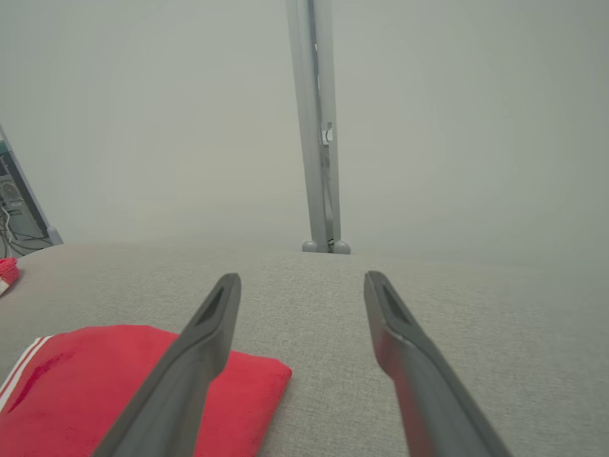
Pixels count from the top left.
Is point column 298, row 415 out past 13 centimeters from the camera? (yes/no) Yes
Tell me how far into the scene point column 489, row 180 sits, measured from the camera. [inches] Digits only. 22.4
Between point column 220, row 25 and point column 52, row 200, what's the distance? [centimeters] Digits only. 80.5
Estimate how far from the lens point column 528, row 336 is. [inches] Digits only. 10.1
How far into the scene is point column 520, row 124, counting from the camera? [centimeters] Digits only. 52.0
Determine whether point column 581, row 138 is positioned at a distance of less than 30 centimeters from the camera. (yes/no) No
